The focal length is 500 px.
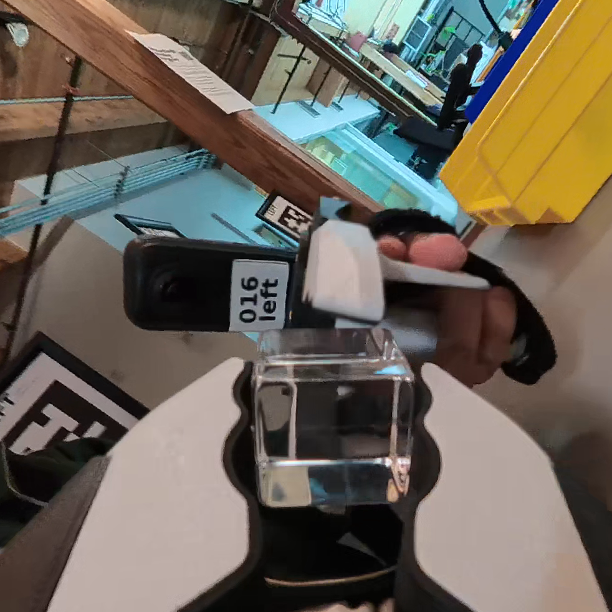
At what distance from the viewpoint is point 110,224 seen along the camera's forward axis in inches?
184.67

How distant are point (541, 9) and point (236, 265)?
2.365ft

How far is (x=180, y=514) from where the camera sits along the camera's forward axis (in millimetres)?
78

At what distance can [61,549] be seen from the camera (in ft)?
0.235

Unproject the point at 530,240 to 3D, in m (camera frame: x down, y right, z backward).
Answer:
(-0.058, 0.219, -0.497)

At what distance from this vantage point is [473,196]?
1.989 ft

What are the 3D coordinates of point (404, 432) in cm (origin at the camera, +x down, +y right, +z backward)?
(3.2, 2.4, -11.9)

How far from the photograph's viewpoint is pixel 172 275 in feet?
0.817

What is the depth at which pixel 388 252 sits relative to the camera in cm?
20.7

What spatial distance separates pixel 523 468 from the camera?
0.285ft

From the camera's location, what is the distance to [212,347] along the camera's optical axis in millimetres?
4616

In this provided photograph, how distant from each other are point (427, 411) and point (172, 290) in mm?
173

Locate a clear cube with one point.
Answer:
[334, 429]
